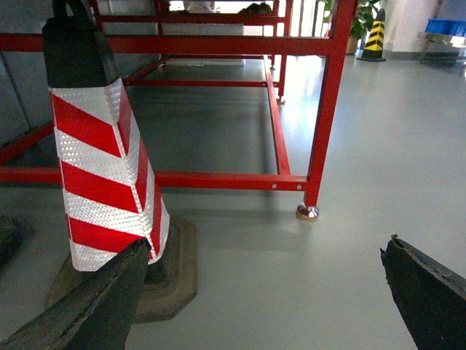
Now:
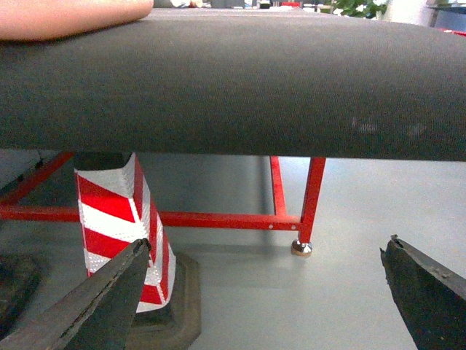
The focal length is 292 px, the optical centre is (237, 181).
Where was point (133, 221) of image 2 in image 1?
[118, 155]
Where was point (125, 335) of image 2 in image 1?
on the gripper
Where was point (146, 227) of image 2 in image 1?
[134, 167]
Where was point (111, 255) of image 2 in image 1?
[95, 198]
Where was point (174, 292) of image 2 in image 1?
[167, 251]
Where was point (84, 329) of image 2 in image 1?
on the gripper
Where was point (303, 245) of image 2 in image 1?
[310, 209]
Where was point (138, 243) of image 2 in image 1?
on the gripper
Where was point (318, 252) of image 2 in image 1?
[325, 217]
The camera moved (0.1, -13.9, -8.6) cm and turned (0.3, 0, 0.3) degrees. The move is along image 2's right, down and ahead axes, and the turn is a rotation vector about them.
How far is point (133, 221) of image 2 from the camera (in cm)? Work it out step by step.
Same point in image 1: (118, 155)
Lens distortion: small
Without the rotation = (118, 155) rotated by (-0.3, 0, -0.3) degrees = (118, 157)
Disparity in y = 157 - 221 = -64 px
Pixels from centre = 157 - 181 = -24 px
Depth = (focal length * move down - pixels from centre * move ahead) / disparity = (292 * (-13.9) - (-24) * (-8.6)) / (-64) = (-4058.8 - 206.4) / (-64) = -4265.2 / (-64) = 66.6 cm
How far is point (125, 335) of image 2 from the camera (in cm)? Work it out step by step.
Same point in image 1: it moves with the camera, so can't triangulate
Estimated depth ~ 8.9 cm
